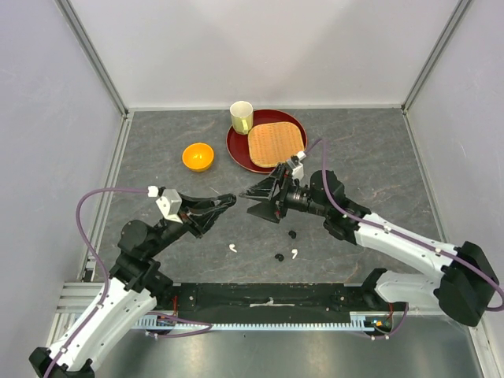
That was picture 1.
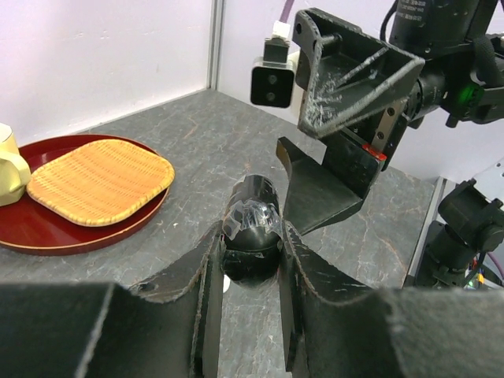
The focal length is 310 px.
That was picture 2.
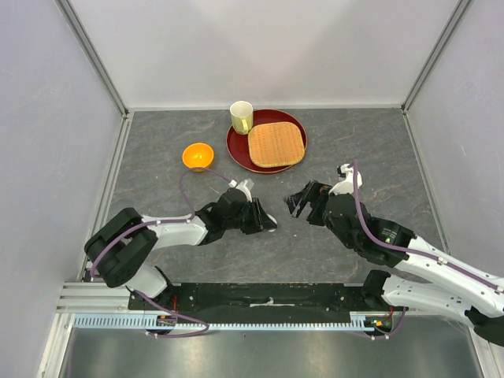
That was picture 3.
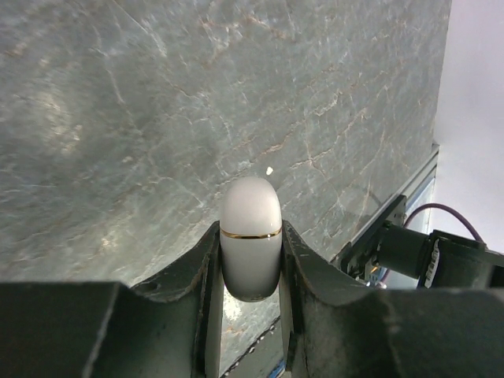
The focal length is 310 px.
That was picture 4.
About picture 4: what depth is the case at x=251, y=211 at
approximately 10.4 cm

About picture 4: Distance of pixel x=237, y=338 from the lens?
approximately 25.5 cm

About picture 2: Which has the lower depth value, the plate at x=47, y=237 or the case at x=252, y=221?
the case

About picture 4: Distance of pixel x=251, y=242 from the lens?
approximately 10.2 cm

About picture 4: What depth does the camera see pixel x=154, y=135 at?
approximately 15.9 cm

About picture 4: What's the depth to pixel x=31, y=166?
approximately 12.3 cm

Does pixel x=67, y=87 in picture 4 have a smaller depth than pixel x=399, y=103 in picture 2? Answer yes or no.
yes

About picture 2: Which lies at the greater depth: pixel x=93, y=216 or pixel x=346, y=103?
pixel x=93, y=216

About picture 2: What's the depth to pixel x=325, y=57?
approximately 19.9 cm

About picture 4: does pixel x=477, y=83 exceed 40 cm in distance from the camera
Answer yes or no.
yes

